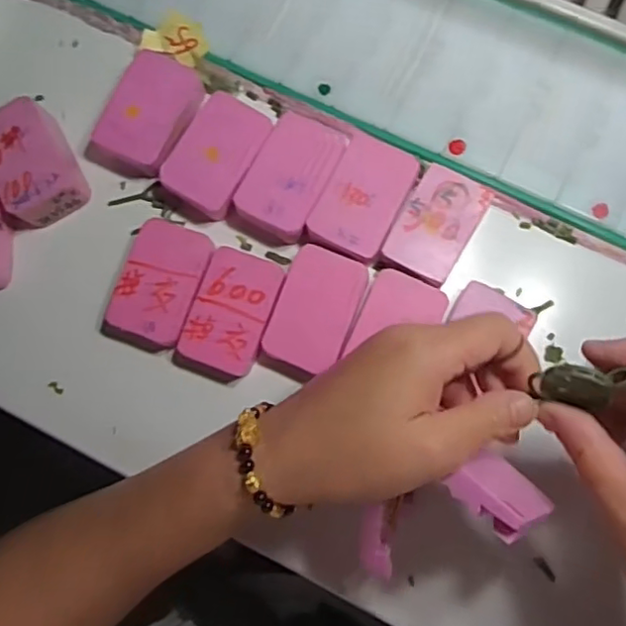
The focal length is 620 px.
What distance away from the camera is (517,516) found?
0.814ft

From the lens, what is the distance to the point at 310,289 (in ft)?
1.22

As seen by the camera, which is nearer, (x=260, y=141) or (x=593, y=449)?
(x=593, y=449)

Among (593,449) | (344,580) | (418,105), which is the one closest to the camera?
(593,449)

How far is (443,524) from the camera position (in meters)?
0.36

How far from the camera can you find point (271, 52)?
0.41 meters

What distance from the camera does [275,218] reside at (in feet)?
1.23

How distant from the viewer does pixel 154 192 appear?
0.41 meters

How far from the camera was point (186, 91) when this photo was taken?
0.39 meters

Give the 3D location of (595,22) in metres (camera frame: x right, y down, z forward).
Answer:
(0.185, -0.190, 0.405)

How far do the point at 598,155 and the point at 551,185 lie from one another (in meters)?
0.04

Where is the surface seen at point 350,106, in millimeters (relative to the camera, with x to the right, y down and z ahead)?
(24, -134, 401)

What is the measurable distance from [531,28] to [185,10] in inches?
9.02

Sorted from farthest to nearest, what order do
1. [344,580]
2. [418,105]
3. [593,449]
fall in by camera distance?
[418,105] → [344,580] → [593,449]

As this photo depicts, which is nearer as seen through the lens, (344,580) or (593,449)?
(593,449)

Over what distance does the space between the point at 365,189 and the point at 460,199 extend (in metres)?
0.06

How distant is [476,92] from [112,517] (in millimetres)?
329

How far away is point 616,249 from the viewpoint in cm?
38.3

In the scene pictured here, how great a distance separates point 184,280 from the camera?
14.72 inches

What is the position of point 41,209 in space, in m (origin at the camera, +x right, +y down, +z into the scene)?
(-0.168, -0.064, 0.383)

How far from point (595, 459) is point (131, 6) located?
0.40 meters

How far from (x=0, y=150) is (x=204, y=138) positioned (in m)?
0.13

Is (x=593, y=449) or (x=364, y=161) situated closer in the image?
(x=593, y=449)
